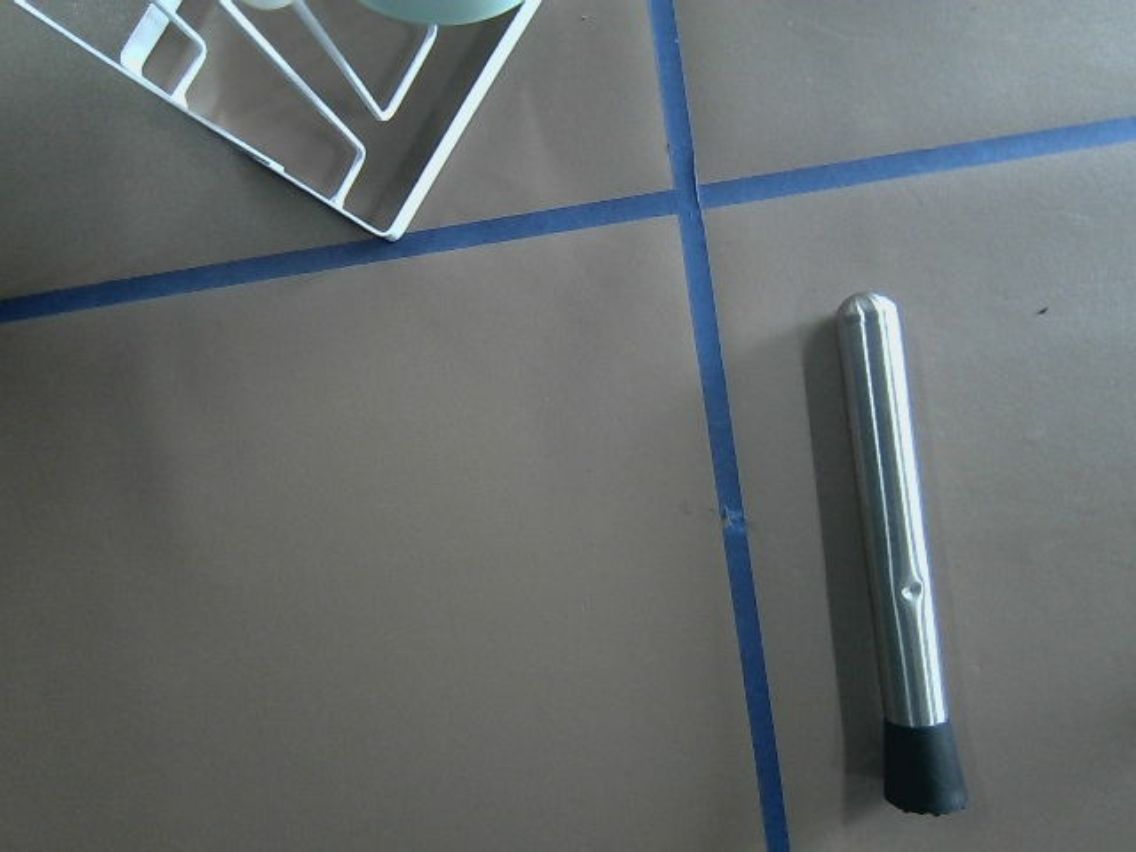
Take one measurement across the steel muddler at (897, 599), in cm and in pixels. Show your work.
True size ≈ 20.9 cm
Endpoints: (855, 294), (927, 813)
Size in pixels = √((927 - 855)² + (813 - 294)²) = 524 px
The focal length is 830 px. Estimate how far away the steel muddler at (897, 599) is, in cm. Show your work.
Depth = focal length · true size / size in pixels = 830 · 20.9 / 524 = 33.1 cm
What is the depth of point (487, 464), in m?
0.349
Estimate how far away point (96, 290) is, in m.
0.350
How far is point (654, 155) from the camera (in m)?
0.338
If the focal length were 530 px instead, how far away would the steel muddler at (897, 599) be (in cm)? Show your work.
Depth = focal length · true size / size in pixels = 530 · 20.9 / 524 = 21.1 cm
